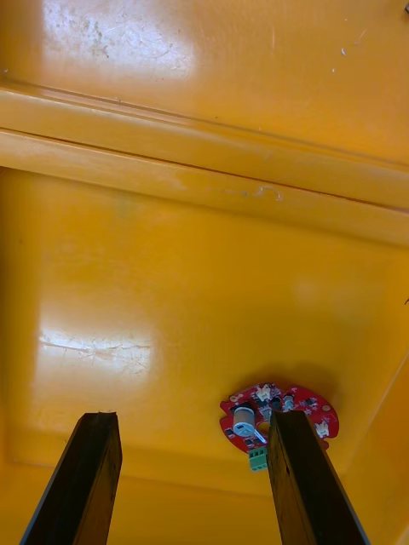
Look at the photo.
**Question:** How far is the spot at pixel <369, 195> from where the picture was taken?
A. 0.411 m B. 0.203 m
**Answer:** B

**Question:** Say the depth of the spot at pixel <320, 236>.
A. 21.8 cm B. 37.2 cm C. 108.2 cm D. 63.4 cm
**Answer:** A

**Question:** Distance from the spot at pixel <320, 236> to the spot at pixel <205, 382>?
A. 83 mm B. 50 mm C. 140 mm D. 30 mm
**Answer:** C

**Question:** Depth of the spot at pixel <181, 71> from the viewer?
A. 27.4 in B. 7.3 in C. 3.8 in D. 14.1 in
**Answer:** B

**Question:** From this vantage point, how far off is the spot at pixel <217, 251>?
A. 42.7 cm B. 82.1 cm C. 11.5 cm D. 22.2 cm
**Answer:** D

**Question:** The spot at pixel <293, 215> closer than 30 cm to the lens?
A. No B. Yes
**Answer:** B

